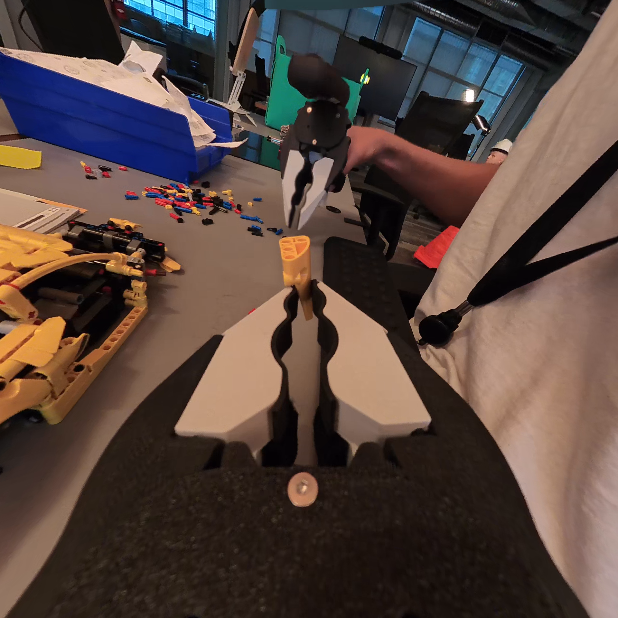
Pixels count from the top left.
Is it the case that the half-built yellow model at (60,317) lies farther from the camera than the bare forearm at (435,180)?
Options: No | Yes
No

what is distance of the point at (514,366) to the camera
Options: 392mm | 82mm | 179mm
179mm

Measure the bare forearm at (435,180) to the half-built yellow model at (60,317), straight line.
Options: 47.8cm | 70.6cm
47.8cm

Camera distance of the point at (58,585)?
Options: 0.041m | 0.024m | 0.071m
0.041m

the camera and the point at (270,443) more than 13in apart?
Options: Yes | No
No

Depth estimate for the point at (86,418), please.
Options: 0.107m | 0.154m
0.154m

